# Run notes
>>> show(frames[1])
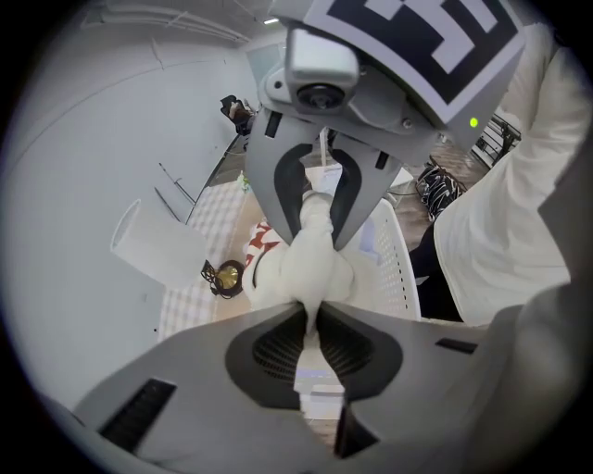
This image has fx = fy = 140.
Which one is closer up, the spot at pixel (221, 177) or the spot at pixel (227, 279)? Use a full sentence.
Of the spot at pixel (221, 177) and the spot at pixel (227, 279), the lower depth value goes to the spot at pixel (227, 279).
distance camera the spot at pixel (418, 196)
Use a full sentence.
The camera sees the spot at pixel (418, 196) at a depth of 1.278m.
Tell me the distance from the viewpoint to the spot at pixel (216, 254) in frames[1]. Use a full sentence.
The camera's distance to the spot at pixel (216, 254) in frames[1] comes out to 0.581m.
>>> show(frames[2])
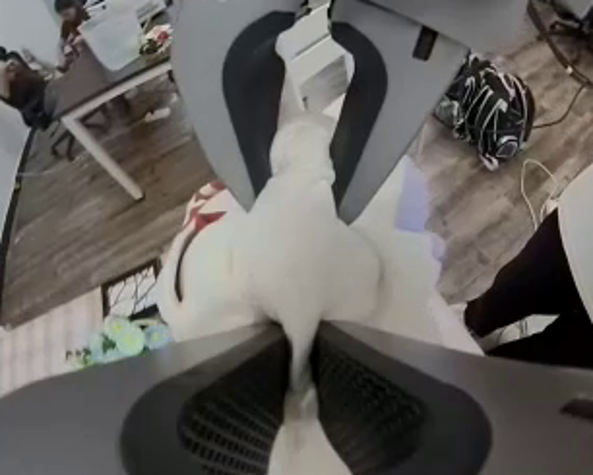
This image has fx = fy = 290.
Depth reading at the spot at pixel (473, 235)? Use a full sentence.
The camera sees the spot at pixel (473, 235) at a depth of 1.203m.
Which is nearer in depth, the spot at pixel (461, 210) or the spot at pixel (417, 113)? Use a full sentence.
In this photo, of the spot at pixel (461, 210) and the spot at pixel (417, 113), the one closer to the camera is the spot at pixel (417, 113).
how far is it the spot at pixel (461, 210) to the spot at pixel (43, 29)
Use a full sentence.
The estimated distance from the spot at pixel (43, 29) to the spot at pixel (461, 210) is 5.224m.
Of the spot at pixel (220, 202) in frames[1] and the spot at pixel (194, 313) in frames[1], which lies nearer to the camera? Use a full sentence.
Comparing how far the spot at pixel (220, 202) in frames[1] and the spot at pixel (194, 313) in frames[1] are from the camera, the nearer is the spot at pixel (194, 313) in frames[1].
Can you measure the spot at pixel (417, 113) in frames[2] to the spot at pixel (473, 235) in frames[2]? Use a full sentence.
The vector from the spot at pixel (417, 113) in frames[2] to the spot at pixel (473, 235) in frames[2] has a length of 1.316m.
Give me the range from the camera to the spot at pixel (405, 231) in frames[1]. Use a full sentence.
The image puts the spot at pixel (405, 231) in frames[1] at a depth of 1.138m.
